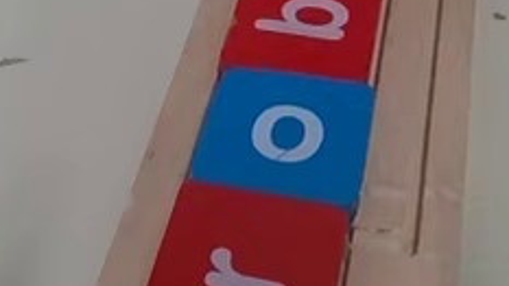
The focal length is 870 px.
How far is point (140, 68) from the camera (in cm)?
20.5
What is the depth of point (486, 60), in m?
0.20
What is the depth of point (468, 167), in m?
0.18
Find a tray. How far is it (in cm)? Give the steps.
Location: (438, 88)
Edge pixels: (162, 108), (465, 146)
Span in the image = √((465 − 162)² + (146 − 108)²) = 305 px
True span ≈ 6.5 cm
Distance from the camera = focal length × true span / span in the image = 870 × 6.5 / 305 = 18.5 cm
